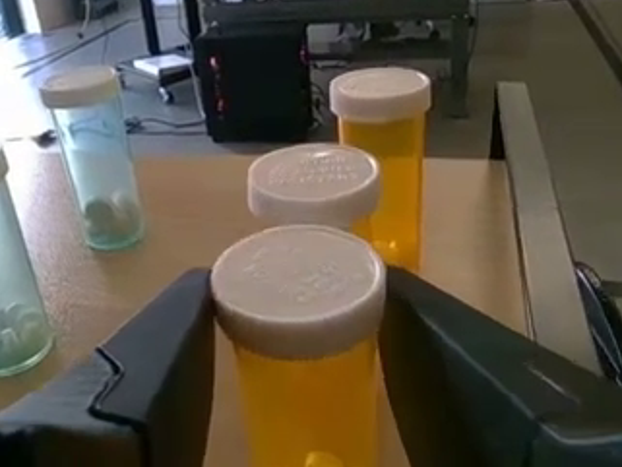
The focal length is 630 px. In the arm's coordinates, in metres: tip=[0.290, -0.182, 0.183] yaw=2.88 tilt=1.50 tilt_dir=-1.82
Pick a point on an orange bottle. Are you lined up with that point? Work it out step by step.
Orange bottle: pixel (295, 371)
Going straight down, the gripper lands at: (305, 291)
Offset right in the image ≈ -0.003 m
Offset up in the image ≈ -0.021 m
Image right, in the arm's axes = (cos(yaw), sin(yaw)) = (cos(2.88), sin(2.88)) = (-0.966, 0.259)
Image up, in the arm's axes = (-sin(yaw), cos(yaw)) = (-0.259, -0.966)
Move = offset right × image right + offset up × image up = -0.003 × (-0.966, 0.259) + (-0.021) × (-0.259, -0.966) = (0.008, 0.020) m
Goal = tip + move = (0.290, -0.182) + (0.008, 0.020) = (0.298, -0.162) m
Distance to move = √(0.008² + 0.020²) = 0.022 m
Lined up (within 0.02 m)? 0.022 ≥ 0.02, so no
